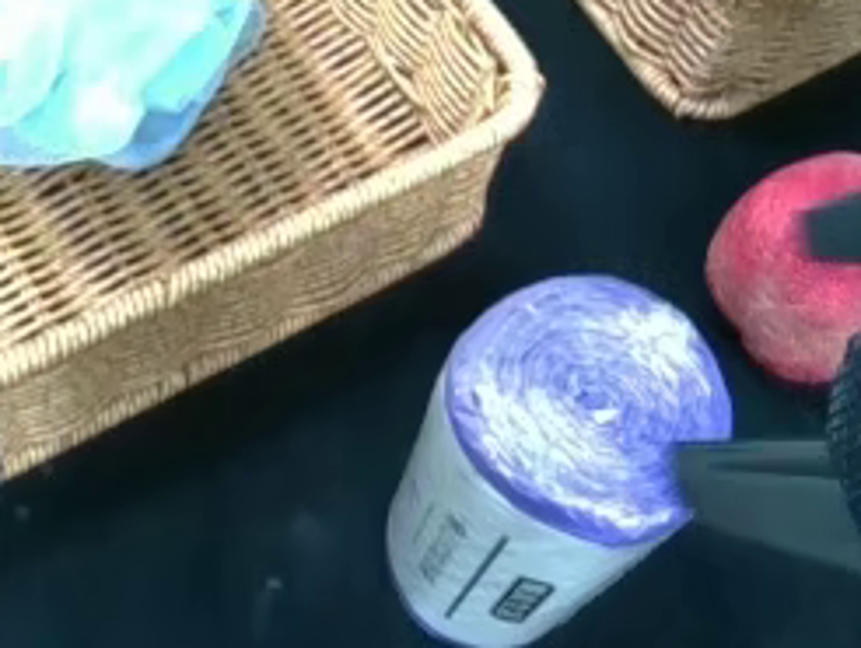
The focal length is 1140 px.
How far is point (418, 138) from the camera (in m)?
0.40
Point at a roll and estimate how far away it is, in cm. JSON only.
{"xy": [579, 383], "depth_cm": 25.1}
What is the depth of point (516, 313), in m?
0.26
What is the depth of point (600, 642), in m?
0.35
